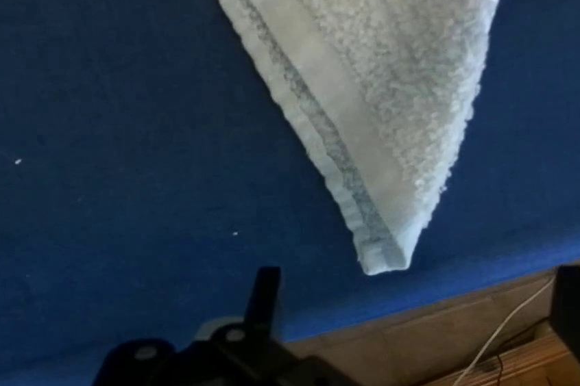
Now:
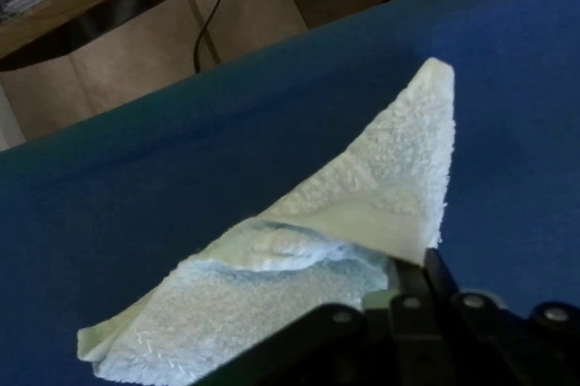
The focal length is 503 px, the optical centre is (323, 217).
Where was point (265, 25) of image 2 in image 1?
out of view
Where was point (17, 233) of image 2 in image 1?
out of view
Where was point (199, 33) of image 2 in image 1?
out of view
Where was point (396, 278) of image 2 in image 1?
on the gripper
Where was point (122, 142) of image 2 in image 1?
out of view
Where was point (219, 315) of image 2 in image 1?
out of view
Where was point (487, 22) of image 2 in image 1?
out of view
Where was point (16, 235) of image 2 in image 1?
out of view
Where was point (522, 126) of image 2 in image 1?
out of view
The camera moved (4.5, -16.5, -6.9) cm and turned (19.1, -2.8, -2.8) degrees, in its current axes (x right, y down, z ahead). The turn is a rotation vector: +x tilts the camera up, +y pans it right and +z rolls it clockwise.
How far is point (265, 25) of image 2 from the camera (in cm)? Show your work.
Same point in image 1: out of view, so can't triangulate
Depth by eye: about 115.9 cm
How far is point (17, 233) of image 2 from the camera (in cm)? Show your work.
Same point in image 1: out of view, so can't triangulate
Depth by eye: about 25.4 cm
